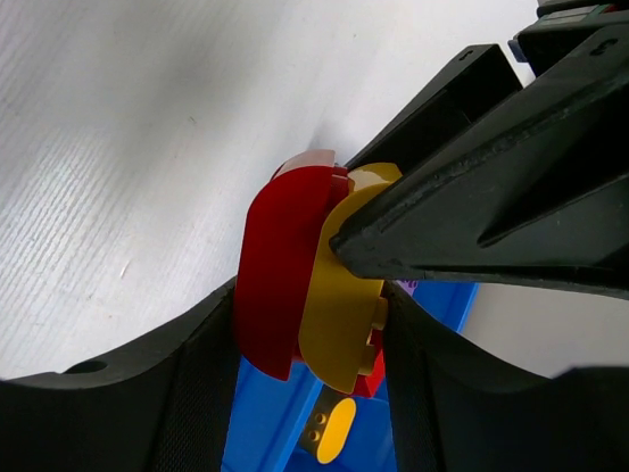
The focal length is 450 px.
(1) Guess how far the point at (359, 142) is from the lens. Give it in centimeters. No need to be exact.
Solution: 41cm.
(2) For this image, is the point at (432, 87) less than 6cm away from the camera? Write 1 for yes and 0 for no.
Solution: 0
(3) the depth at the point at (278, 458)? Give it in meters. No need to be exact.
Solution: 0.29m.
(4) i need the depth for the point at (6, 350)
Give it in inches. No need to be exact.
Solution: 9in.
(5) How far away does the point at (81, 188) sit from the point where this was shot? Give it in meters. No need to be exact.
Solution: 0.25m.
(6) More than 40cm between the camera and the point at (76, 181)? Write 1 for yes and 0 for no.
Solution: 0
